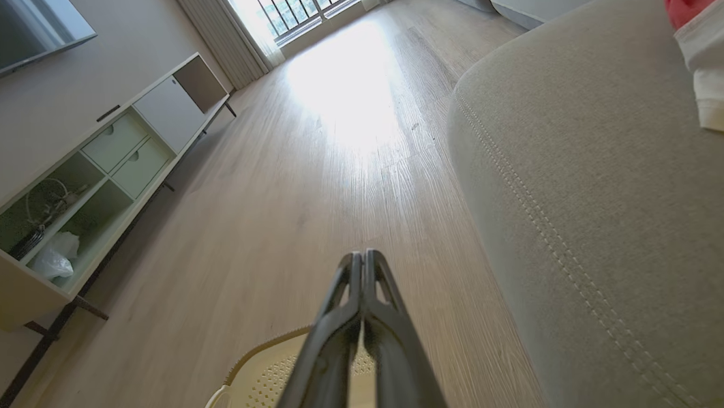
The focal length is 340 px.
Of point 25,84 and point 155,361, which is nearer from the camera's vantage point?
point 155,361

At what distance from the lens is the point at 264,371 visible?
531mm

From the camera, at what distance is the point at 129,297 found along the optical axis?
1.24 metres

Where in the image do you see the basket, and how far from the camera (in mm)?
(251, 398), 517 mm

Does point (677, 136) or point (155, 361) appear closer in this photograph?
point (677, 136)

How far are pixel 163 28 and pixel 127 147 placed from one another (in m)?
1.78

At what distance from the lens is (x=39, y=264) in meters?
1.10

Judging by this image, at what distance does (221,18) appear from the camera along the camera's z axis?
3138mm

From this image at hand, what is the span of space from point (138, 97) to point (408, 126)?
1.40 metres

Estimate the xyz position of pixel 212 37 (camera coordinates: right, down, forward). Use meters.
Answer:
(-1.444, -1.604, 3.238)

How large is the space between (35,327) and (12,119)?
0.93 meters

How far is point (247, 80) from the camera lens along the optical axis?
347.6cm

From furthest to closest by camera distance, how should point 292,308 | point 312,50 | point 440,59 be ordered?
point 312,50 > point 440,59 > point 292,308

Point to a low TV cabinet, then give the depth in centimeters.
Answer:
(88,179), 138.2 centimeters

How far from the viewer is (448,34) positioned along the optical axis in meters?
1.70

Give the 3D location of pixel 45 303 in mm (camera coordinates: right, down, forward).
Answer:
(-1054, 330, 1085)

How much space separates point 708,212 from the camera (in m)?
0.18

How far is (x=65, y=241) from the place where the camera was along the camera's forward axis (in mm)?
1244

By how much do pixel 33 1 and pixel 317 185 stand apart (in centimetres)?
189.2
